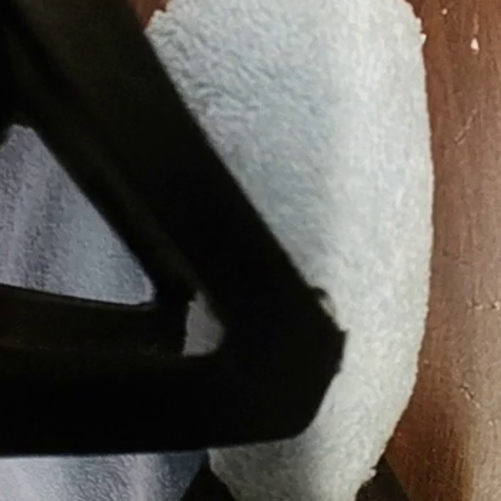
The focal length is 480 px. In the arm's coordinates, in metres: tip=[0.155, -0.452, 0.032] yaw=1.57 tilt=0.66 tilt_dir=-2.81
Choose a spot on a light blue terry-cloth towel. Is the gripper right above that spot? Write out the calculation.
Light blue terry-cloth towel: at (293, 56)
Spot straight below the gripper: (295, 455)
Gap right in the picture ≈ 0.008 m
Gap up in the picture ≈ 0.070 m
Picture right, in the arm's axes = (cos(yaw), sin(yaw)) = (cos(1.57), sin(1.57)) = (0.001, 1.000)
Picture up, in the arm's axes = (-sin(yaw), cos(yaw)) = (-1.000, 0.001)
Move = gap right × picture right + gap up × picture up = 0.008 × (0.001, 1.000) + 0.070 × (-1.000, 0.001) = (-0.070, 0.008) m
Target = tip + move = (0.155, -0.452) + (-0.070, 0.008) = (0.085, -0.444) m
Length of the move = √((-0.070)² + 0.008²) = 0.070 m
Lined up (within 0.02 m)? 0.070 ≥ 0.02, so no
